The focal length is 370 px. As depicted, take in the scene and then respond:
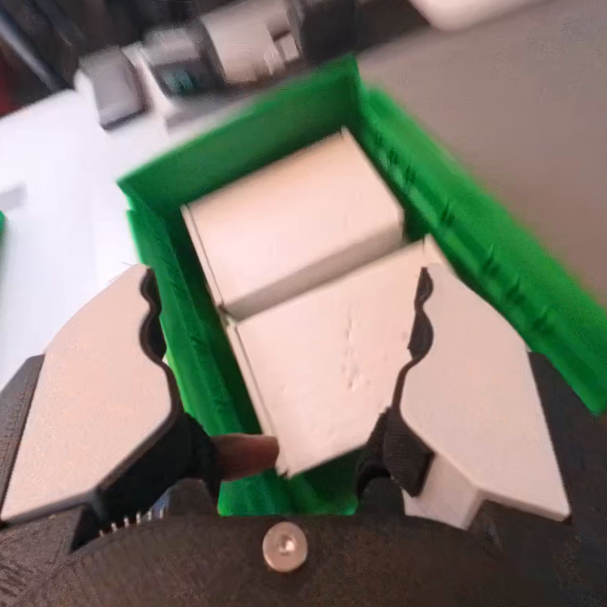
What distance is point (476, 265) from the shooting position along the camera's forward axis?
26.2 centimetres

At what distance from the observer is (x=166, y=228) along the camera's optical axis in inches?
12.89

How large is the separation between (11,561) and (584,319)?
0.239 metres

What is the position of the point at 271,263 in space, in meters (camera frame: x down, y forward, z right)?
(-0.032, 0.284, -0.025)

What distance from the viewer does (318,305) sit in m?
0.265

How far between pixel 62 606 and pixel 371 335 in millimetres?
221

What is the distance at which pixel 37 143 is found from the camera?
0.487 metres

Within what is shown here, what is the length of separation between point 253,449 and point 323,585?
0.340ft

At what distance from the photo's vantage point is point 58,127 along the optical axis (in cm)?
49.1

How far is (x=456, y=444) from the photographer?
0.068 metres

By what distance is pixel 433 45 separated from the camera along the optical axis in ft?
1.394

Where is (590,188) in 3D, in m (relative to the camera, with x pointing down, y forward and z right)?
(-0.100, 0.328, 0.245)

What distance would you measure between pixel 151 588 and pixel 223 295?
24.1 cm

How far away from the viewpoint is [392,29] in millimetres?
447

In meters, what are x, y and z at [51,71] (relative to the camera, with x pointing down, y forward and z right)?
(-0.352, 0.534, -0.382)

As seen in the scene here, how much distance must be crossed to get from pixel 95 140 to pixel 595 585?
56.5 cm

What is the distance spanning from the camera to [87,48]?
1.835 metres
